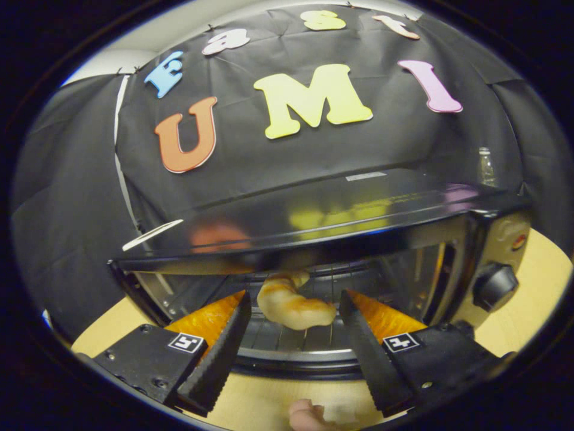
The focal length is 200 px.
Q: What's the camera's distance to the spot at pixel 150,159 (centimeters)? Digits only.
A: 65.8
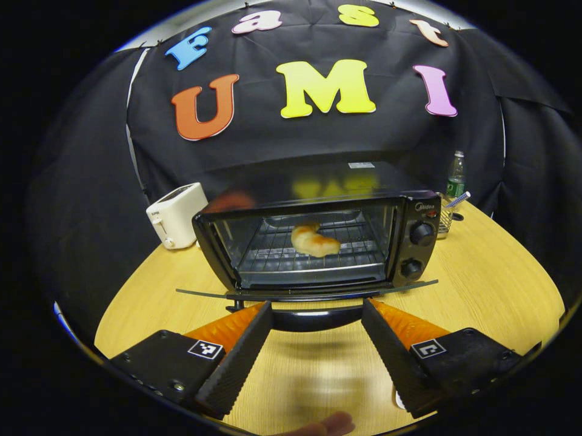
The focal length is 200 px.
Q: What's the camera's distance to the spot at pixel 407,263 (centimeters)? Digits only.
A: 23.0
